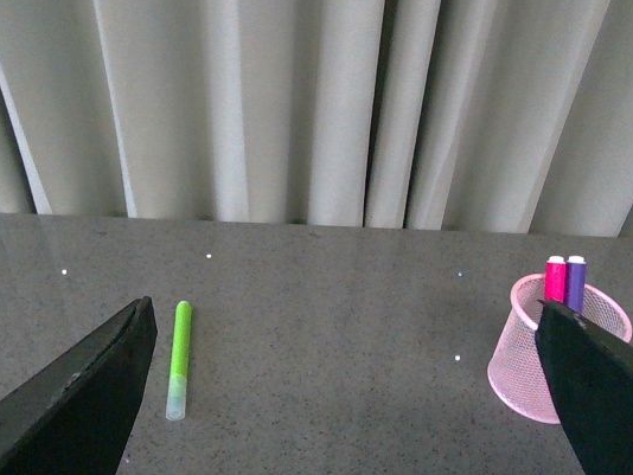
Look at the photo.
Give the distance from the end effector fingertips to the pink pen.
Answer: 360 mm
The green marker — how much sideways and how much up or down to line up?
Answer: Left 120 mm, down 257 mm
